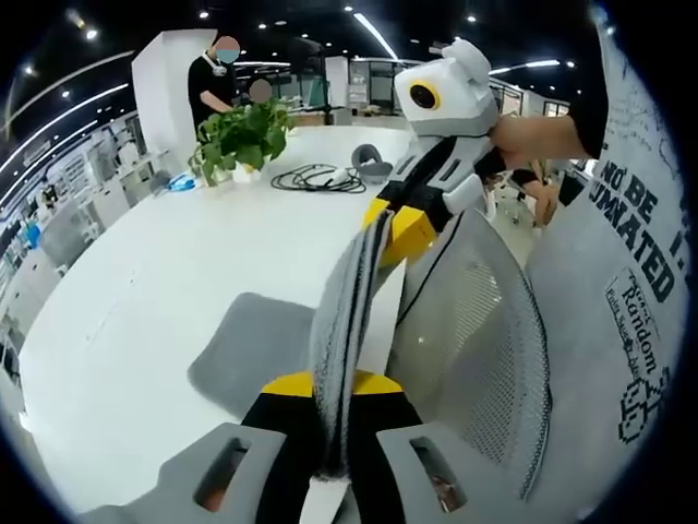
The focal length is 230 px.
**Question:** how far the potted plant @ (242,137) from the headset @ (371,166)
[a] 41.4 centimeters
[b] 9.4 centimeters
[c] 19.7 centimeters
**Answer:** [a]

**Question:** how far point (455,187) from point (359,71)
[a] 636.7 centimeters
[b] 1303.5 centimeters
[c] 2668.6 centimeters
[d] 311.0 centimeters
**Answer:** [a]

**Question:** how far point (335,200) from point (247,147)
[a] 33.2 centimeters
[b] 70.5 centimeters
**Answer:** [a]

**Question:** how far point (233,340) from point (227,202)
[a] 93.3 centimeters
[b] 50.9 centimeters
**Answer:** [b]

**Question:** What is the depth value of point (335,200)?
[a] 124.6 centimeters
[b] 251.4 centimeters
[c] 61.8 centimeters
**Answer:** [c]

**Question:** Compared with the potted plant @ (242,137), is point (199,393) farther from the camera?
[a] Yes
[b] No
**Answer:** [b]

